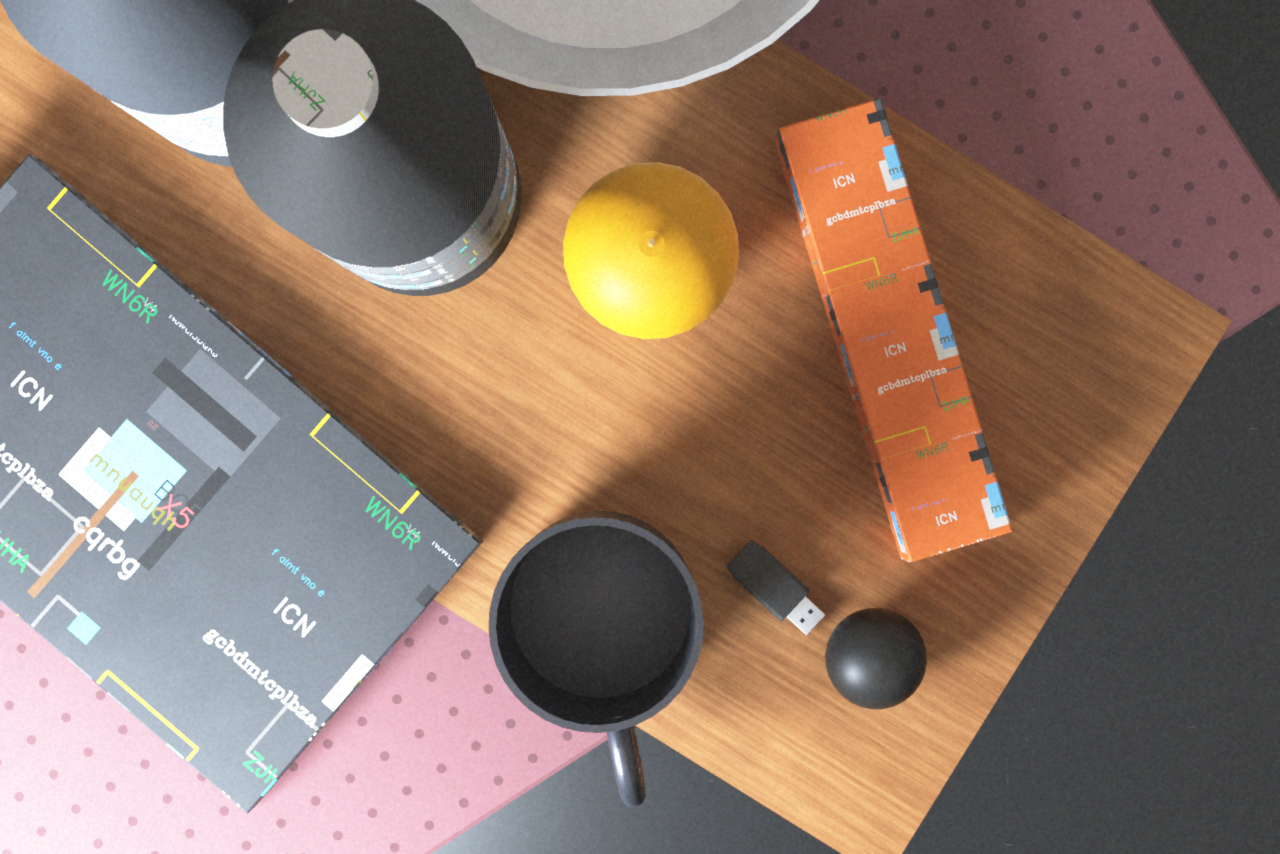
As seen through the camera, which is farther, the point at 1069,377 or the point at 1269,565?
the point at 1269,565

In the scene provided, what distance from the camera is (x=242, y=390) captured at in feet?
3.233

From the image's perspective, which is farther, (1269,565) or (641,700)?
(1269,565)

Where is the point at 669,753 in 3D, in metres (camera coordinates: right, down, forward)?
(0.021, 0.229, 1.636)

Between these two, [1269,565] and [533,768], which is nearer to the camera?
[533,768]

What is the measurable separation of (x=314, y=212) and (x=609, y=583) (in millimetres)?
294

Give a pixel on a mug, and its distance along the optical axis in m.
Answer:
[598, 630], 1.001 m

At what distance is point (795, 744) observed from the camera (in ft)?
3.297

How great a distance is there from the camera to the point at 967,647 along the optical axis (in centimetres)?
100.5

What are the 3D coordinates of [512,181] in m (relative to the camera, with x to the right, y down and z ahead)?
(-0.051, -0.098, 0.933)

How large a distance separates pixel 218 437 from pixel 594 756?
2.310 ft

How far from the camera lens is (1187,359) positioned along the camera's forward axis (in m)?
1.007

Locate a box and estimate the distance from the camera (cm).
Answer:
(891,331), 96.9 cm

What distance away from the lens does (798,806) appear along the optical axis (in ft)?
3.296

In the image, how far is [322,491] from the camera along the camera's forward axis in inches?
38.78

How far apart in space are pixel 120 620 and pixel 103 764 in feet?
0.223

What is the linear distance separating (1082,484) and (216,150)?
39.3 cm

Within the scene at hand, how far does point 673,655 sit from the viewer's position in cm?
100.1

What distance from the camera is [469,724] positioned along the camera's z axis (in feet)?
3.297
